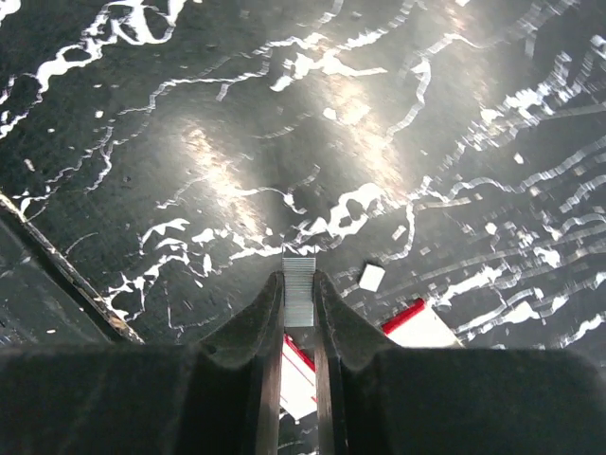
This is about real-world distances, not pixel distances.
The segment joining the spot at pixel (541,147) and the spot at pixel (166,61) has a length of 23.3 cm.
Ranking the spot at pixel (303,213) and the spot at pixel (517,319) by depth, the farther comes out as the spot at pixel (517,319).
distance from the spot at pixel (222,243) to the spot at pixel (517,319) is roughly 23.1 cm
